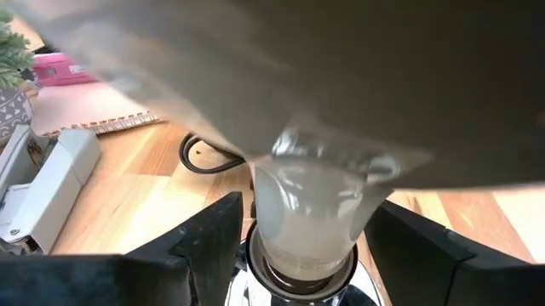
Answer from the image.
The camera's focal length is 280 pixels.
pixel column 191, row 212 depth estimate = 20.4 centimeters
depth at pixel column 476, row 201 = 20.8 centimeters
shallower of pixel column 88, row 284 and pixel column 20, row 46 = Pixel column 88, row 284
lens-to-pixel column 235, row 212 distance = 8.6 centimeters
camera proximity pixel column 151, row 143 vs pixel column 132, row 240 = Pixel column 132, row 240
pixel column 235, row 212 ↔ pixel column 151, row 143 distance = 21.1 centimeters
